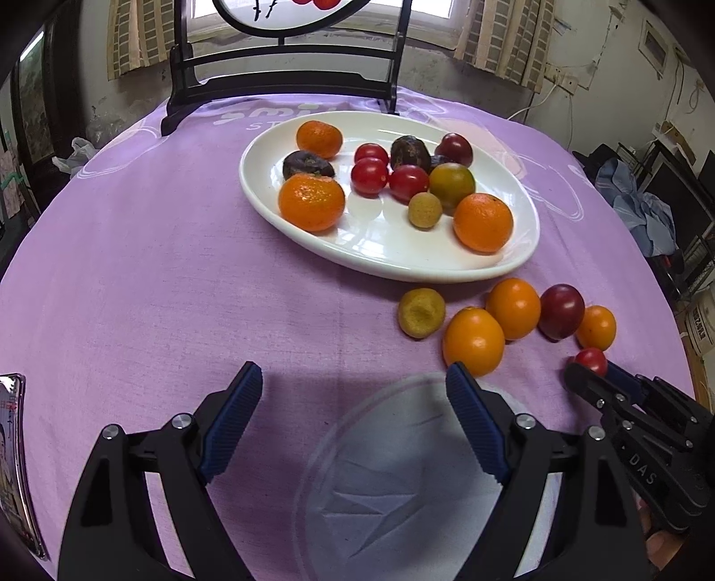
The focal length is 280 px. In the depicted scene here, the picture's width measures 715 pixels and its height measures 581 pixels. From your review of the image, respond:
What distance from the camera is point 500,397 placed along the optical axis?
8.5cm

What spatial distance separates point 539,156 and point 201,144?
504mm

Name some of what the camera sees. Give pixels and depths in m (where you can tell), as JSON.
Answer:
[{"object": "white oval plate", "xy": [384, 255]}, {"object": "dark plum", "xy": [562, 311], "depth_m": 0.144}, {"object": "small yellow fruit", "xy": [421, 312], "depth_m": 0.136}, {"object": "red cherry tomato", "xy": [591, 361]}]

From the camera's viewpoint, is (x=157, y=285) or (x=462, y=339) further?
(x=157, y=285)

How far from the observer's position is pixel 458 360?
11.3 cm

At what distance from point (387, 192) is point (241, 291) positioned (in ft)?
0.46

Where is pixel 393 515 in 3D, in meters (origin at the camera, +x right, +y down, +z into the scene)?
(0.019, 0.103, 0.097)

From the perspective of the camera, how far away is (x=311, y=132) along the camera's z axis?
8.40 inches

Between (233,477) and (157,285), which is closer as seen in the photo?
(233,477)

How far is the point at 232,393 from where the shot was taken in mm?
89

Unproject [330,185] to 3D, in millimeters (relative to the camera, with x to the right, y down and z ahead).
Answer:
(-14, -67, 159)

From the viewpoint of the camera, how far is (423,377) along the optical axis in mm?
139

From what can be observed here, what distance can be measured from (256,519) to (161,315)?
0.415 ft

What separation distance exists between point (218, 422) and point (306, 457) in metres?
0.06

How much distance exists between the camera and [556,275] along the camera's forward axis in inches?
7.89

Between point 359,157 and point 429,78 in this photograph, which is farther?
point 429,78

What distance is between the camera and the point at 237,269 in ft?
0.54

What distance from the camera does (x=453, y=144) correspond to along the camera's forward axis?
9.13 inches
